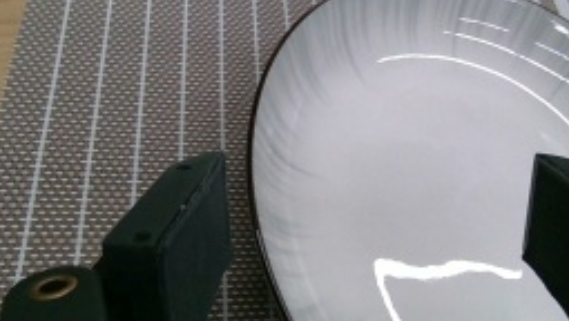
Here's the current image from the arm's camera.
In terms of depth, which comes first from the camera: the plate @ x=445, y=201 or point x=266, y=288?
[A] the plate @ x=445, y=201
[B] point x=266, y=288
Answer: B
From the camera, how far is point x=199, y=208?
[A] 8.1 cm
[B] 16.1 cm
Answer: A
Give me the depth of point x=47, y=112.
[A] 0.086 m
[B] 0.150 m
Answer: B
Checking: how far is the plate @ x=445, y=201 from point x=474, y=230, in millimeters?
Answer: 14 mm
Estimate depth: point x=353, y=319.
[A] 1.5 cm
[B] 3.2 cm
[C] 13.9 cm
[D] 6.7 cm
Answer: C
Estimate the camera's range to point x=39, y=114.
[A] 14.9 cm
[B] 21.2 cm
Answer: A
